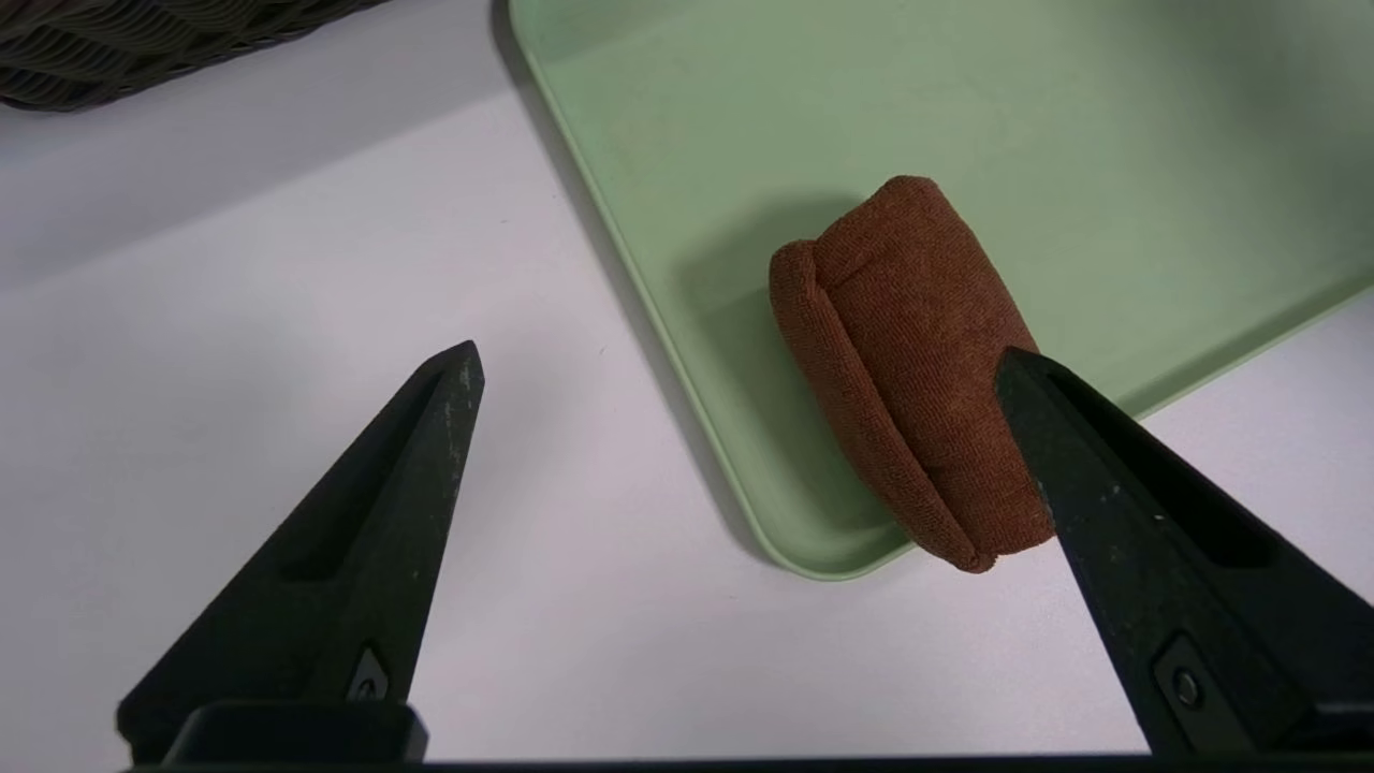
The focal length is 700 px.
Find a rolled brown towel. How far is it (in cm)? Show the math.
Location: (912, 366)
Opposite edges: (843, 215), (1021, 550)
Span in the image = √((1021 - 843)² + (550 - 215)²) = 379 px
Actual span ≈ 12.0 cm
Depth = focal length · actual span / span in the image = 700 · 12.0 / 379 = 22.2 cm
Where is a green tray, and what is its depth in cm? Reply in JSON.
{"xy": [859, 107], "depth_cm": 28.6}
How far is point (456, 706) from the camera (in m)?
0.249
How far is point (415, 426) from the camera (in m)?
0.095
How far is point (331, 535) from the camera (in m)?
0.079
